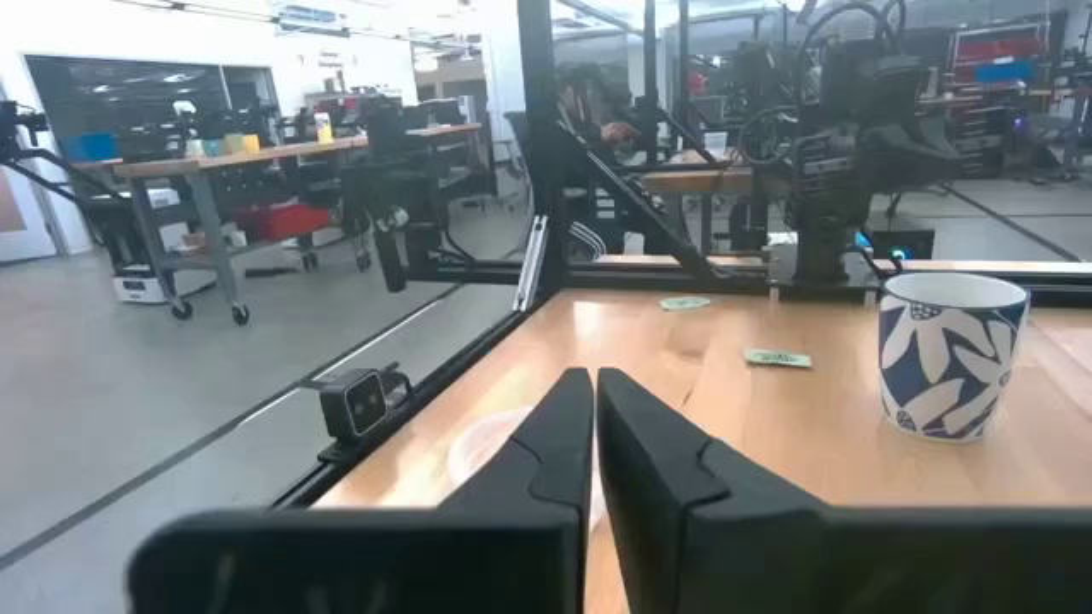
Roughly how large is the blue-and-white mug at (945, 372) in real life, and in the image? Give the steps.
Actual size: about 12.4 cm
Edge pixels: (938, 438), (958, 274)
Size in the image = sqrt((958 - 938)^2 + (438 - 274)^2) = 165 px
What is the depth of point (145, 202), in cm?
347.7
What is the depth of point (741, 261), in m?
0.80
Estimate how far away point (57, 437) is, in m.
2.21
